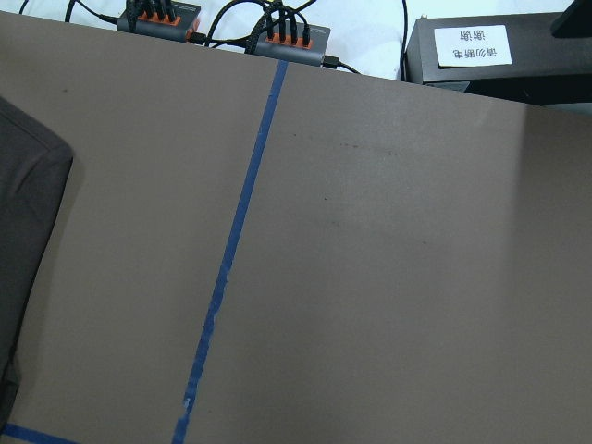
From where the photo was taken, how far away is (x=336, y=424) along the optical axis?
0.36 metres

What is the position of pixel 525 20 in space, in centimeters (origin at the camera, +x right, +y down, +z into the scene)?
(25.7, -22.4, 47.8)

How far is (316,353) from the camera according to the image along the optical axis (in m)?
0.38

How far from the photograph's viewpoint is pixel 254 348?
38.0 cm

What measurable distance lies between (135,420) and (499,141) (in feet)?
1.38

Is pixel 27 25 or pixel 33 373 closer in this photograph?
pixel 33 373

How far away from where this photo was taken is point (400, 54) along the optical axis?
0.55 meters

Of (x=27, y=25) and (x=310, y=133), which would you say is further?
(x=27, y=25)

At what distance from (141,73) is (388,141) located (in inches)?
10.42

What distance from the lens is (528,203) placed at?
0.40 meters

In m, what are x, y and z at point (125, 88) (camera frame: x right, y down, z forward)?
(-0.179, -0.138, 0.444)

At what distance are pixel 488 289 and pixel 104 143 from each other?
15.57 inches

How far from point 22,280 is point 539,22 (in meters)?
0.60

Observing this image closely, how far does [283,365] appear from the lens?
37.5 cm

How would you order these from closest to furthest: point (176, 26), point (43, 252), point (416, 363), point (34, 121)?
1. point (416, 363)
2. point (43, 252)
3. point (34, 121)
4. point (176, 26)

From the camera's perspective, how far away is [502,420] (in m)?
0.36

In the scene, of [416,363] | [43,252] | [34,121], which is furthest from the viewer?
[34,121]

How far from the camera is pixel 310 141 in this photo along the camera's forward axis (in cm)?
42.2

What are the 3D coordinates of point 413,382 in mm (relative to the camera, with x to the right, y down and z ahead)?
(100, 140, 369)

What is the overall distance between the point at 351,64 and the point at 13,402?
51.6 cm

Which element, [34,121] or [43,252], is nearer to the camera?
[43,252]

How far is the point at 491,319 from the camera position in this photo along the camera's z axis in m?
0.38

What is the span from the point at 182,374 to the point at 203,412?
0.04m
